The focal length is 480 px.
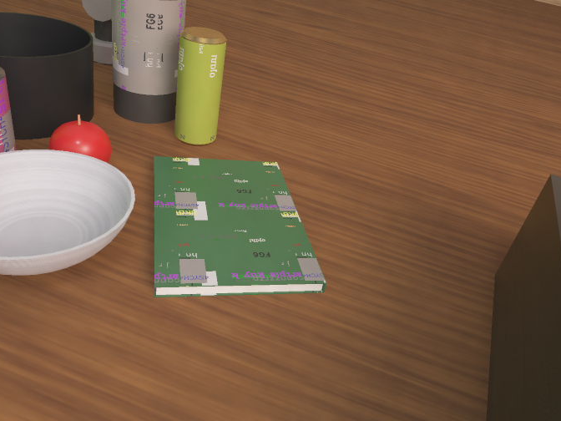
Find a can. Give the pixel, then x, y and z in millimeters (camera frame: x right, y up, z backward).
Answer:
(199, 85), at (-94, 145, -563)

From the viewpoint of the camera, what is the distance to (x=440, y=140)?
30.18 inches

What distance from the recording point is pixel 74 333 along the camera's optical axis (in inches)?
13.64

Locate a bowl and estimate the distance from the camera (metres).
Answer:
(24,210), 0.441 metres

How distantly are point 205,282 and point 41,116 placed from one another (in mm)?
307

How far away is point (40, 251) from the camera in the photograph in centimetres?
40.3

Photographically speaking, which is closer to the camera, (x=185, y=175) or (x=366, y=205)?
(x=185, y=175)

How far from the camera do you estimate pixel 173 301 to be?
0.388 m

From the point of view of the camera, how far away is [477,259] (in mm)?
510

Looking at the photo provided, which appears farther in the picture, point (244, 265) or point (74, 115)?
point (74, 115)

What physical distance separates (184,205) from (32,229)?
0.135m

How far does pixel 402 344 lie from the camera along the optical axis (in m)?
0.391

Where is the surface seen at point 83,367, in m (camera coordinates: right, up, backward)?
(-0.132, -0.105, -0.325)

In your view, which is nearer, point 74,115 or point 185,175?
point 185,175

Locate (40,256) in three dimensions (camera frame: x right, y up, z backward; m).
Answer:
(-0.167, -0.032, -0.338)

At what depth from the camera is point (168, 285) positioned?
0.385m

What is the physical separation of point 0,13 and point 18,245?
1.219ft

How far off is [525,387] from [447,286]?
0.568 feet

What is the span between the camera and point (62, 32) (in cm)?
63.6

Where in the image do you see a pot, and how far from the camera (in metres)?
(29, 79), 0.519 metres
